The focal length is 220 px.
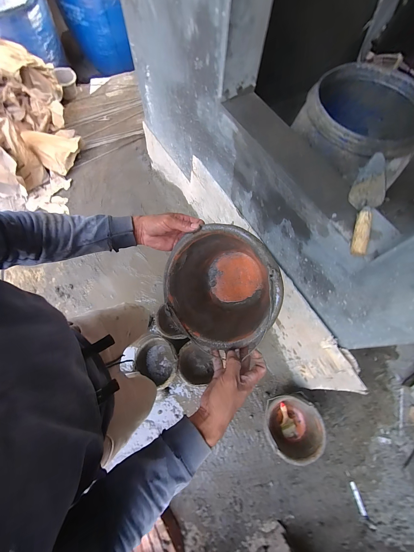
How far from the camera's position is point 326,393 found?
1292mm

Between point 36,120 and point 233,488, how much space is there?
3106 millimetres

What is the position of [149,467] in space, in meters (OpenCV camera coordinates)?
(-0.088, 0.294, 0.341)

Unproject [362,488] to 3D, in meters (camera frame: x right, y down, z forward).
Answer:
(0.798, 1.090, 1.145)

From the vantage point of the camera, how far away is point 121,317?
68.1 cm

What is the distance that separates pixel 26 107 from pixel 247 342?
2702 millimetres

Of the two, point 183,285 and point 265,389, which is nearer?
point 183,285

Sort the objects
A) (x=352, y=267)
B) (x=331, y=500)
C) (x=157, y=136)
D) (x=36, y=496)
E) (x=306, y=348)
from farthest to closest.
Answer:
1. (x=157, y=136)
2. (x=331, y=500)
3. (x=306, y=348)
4. (x=352, y=267)
5. (x=36, y=496)

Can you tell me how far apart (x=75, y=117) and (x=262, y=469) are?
314.7cm

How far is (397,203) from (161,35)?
90.09 inches

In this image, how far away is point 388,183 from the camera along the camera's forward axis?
888 millimetres

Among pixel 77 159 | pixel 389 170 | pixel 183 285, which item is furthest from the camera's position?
pixel 77 159

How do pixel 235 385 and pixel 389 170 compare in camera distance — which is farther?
pixel 389 170

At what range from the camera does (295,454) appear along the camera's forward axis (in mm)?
965

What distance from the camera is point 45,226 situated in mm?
399

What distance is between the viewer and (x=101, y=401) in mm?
410

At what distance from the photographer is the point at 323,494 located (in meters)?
1.12

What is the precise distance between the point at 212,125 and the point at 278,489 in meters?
1.71

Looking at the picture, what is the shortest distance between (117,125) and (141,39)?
4.098ft

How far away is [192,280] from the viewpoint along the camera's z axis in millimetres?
565

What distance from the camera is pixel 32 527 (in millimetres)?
184

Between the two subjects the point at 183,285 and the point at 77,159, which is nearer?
the point at 183,285

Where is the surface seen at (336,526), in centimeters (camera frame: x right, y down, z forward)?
(62.7, 121.1, 107.7)
